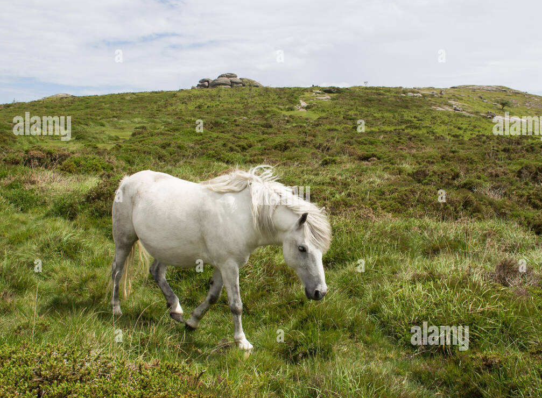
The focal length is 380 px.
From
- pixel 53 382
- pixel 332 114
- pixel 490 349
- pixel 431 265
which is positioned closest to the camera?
pixel 53 382

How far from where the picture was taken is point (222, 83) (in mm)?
81051

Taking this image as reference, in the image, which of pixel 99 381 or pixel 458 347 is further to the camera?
pixel 458 347

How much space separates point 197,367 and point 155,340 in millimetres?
613

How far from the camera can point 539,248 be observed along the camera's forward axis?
6.61 m

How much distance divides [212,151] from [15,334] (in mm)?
14537

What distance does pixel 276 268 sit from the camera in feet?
18.4

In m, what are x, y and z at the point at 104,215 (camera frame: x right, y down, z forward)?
(-3.34, 0.34, 7.80)

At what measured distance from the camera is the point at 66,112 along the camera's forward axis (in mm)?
37530

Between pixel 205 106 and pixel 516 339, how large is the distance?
144 feet

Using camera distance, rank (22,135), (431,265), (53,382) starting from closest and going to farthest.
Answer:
(53,382), (431,265), (22,135)

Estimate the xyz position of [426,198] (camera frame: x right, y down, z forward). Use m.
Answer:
(3.81, -0.01, 9.32)

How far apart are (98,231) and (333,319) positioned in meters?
4.93

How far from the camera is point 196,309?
439 centimetres

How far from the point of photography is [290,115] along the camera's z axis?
125 feet

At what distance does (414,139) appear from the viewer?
86.3 ft

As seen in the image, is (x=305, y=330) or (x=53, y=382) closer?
(x=53, y=382)

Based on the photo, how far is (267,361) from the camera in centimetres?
358

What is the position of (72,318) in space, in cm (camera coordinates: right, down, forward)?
(-208, 126, 401)

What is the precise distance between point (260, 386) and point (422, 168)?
36.3ft

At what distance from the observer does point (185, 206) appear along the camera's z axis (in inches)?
168

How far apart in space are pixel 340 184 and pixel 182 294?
6765mm

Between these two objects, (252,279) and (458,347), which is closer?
(458,347)
